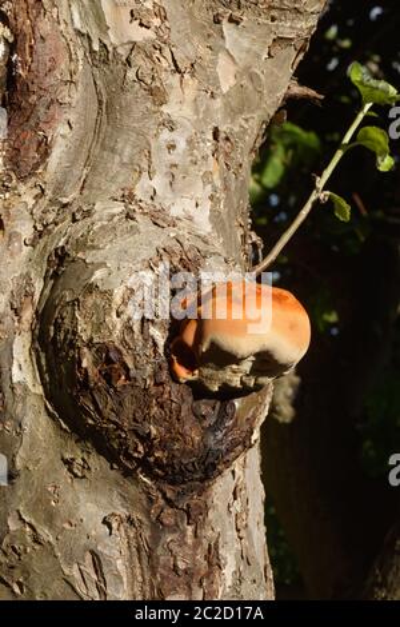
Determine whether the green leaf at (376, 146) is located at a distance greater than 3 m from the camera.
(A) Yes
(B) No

B

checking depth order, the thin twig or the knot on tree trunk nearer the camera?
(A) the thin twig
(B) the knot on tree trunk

B

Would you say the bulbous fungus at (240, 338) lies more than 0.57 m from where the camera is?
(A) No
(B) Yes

B

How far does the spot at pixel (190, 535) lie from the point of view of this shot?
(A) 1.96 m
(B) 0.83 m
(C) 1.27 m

C

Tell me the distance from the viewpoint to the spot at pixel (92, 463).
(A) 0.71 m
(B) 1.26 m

B

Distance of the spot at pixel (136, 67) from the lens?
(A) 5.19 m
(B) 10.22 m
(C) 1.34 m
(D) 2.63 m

C

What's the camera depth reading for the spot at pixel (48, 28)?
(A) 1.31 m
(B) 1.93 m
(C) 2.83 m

A

